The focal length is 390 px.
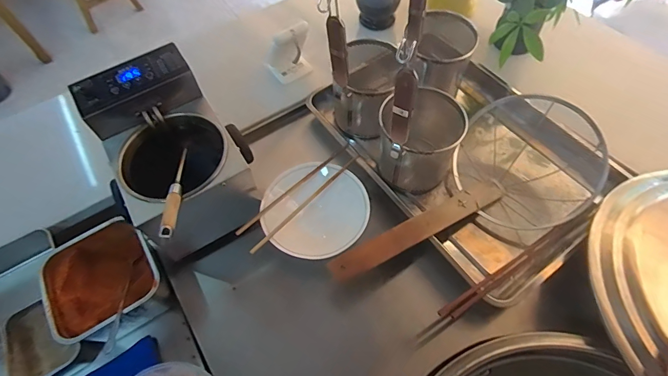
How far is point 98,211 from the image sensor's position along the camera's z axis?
0.728m

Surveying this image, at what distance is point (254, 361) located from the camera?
678mm

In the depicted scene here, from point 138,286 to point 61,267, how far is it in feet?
0.372

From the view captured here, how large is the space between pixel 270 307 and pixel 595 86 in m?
1.308

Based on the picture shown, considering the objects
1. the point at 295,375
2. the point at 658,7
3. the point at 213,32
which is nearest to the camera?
the point at 295,375

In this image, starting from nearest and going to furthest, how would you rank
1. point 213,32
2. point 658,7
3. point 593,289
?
point 593,289
point 213,32
point 658,7

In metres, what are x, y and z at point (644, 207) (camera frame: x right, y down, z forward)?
(0.521, 0.033, 0.652)

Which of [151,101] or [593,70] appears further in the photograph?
[593,70]

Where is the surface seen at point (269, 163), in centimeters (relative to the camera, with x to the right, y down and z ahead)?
(-14.9, -5.6, 89.8)

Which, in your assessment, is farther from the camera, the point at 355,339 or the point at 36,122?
the point at 36,122

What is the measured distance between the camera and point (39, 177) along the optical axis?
1105 millimetres

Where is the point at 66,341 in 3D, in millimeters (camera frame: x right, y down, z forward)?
(-373, 215, 543)

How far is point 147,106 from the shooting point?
0.643 m

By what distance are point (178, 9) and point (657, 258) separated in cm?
216.1

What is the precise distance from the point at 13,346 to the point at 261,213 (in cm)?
41.9

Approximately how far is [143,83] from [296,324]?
0.489 metres

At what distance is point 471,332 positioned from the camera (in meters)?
0.720

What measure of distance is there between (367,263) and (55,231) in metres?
0.552

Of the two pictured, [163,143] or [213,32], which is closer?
[163,143]

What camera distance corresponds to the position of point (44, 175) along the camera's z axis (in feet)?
3.655

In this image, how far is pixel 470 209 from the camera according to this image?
2.313 feet

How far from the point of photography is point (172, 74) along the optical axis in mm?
635

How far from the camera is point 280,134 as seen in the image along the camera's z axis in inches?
35.74
